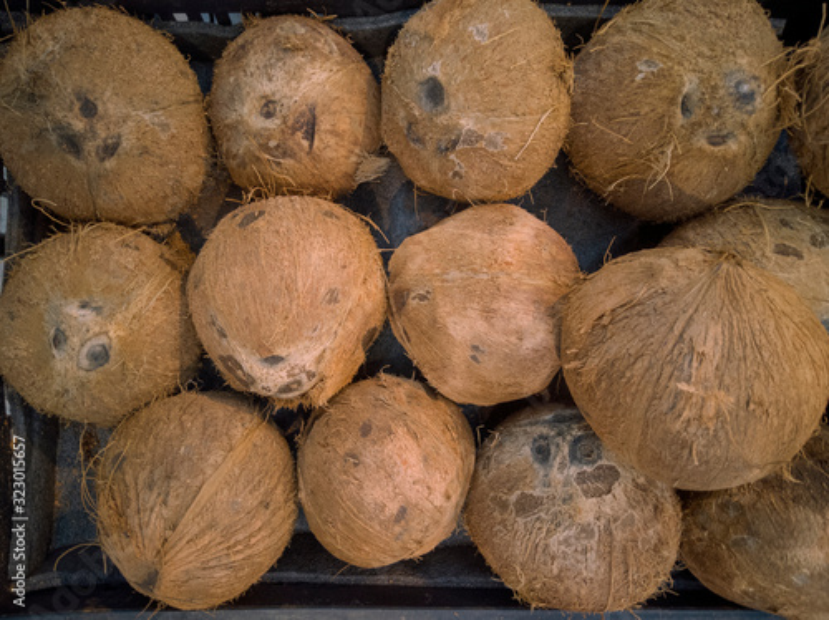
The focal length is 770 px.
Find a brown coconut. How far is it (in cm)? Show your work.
Position in the image: (569, 516)
Edge pixels: (483, 446), (660, 589)
Size in the image = sqrt((660 - 483)^2 + (589 - 446)^2) = 228 px
Physical size ≈ 12.0 cm
Depth = focal length * physical size / size in the image = 770 * 12.0 / 228 = 40.5 cm
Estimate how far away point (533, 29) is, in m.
0.385
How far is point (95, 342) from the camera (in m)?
0.404
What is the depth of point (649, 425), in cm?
35.1
